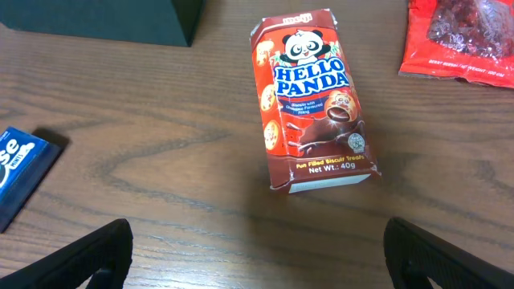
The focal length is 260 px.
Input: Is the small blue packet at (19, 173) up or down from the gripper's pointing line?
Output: Down.
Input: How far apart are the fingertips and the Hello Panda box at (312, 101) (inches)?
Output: Approximately 4.7in.
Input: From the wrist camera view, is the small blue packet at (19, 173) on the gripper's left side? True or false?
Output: True.
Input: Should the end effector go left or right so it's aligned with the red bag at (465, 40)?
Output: Right.
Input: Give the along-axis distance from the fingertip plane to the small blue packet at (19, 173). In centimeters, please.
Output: Approximately 9.6cm.
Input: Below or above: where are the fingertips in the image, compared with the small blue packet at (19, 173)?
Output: Below.
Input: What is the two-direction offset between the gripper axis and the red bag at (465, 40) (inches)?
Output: 7.0in right and 2.4in up.
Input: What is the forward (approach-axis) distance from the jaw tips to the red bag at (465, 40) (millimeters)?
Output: Approximately 164mm.
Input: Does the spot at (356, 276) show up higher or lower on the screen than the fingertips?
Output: Lower.
